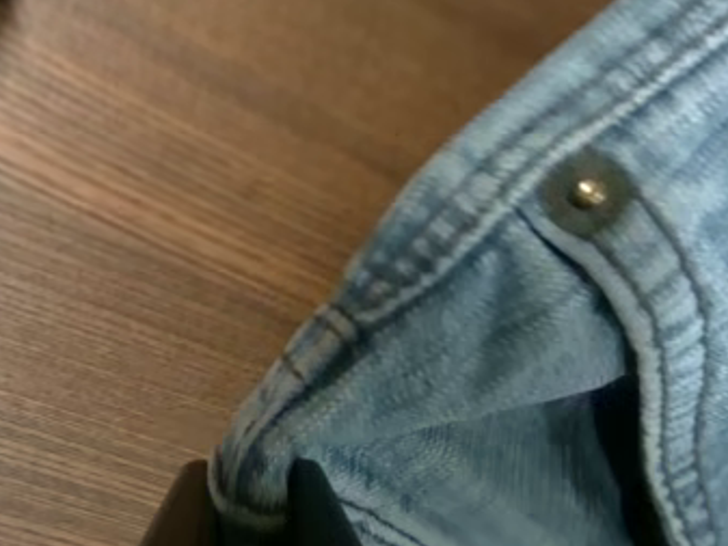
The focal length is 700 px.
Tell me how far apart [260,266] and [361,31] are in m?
0.075

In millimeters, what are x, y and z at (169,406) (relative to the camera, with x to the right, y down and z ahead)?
(-57, 39, 201)

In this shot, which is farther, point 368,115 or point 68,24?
point 368,115

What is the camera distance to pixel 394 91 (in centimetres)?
21.2

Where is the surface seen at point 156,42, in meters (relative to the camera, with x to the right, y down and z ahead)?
(-0.057, -0.064, 0.186)

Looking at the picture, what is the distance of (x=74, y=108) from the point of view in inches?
7.10

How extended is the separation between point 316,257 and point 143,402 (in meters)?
0.066

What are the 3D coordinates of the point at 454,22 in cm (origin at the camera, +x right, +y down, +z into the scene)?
(2.7, -7.6, 21.6)

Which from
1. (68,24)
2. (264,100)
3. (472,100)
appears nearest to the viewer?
(68,24)

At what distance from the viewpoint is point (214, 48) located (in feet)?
0.628

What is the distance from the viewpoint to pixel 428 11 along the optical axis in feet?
0.696

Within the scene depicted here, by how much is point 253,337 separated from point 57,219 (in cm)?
6.6

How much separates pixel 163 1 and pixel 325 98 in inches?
2.10

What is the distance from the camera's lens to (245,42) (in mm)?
194

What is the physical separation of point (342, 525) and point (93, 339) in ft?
0.453

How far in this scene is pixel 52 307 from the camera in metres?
0.186

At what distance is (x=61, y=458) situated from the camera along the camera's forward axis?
19.2 cm

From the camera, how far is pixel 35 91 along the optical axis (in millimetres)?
176

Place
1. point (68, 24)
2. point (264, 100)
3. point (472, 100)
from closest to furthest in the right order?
point (68, 24) → point (264, 100) → point (472, 100)

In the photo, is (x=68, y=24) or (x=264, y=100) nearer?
(x=68, y=24)

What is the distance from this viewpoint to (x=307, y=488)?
8.3 centimetres

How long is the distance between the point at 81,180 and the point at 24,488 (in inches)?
3.54
